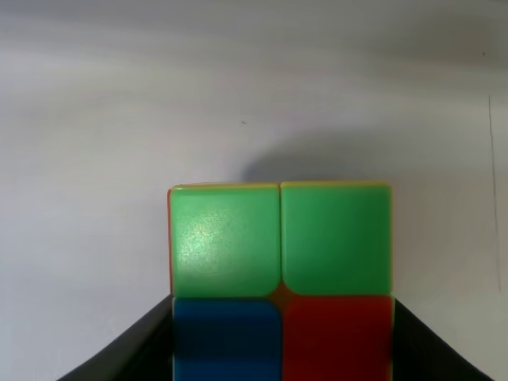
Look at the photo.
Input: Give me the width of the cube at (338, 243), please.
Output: roughly 2.7 cm
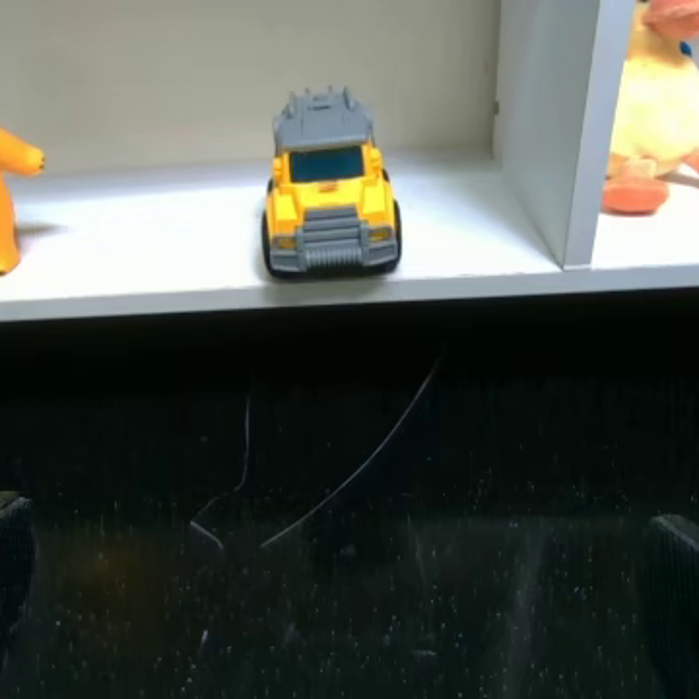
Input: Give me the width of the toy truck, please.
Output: roughly 5.3 cm
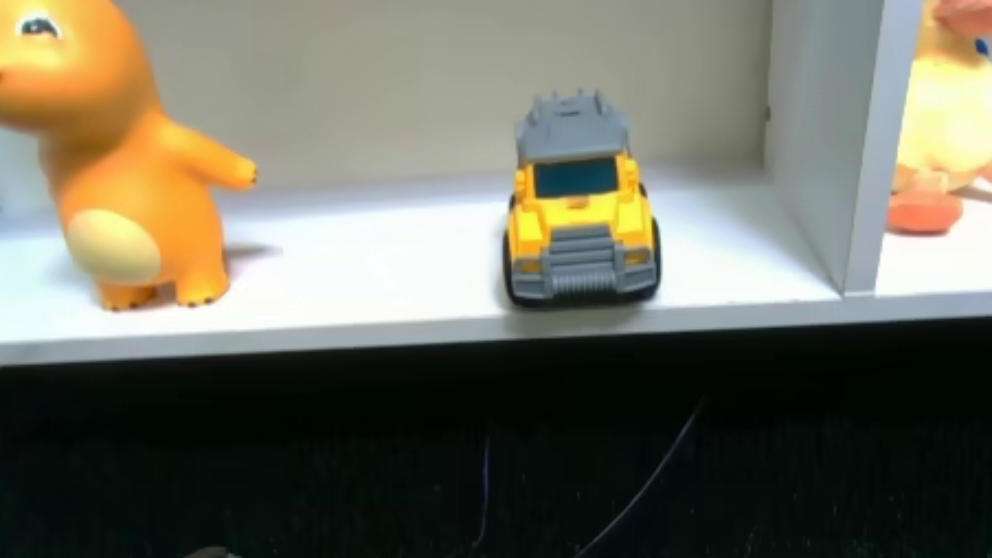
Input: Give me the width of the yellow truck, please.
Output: roughly 5.3 cm
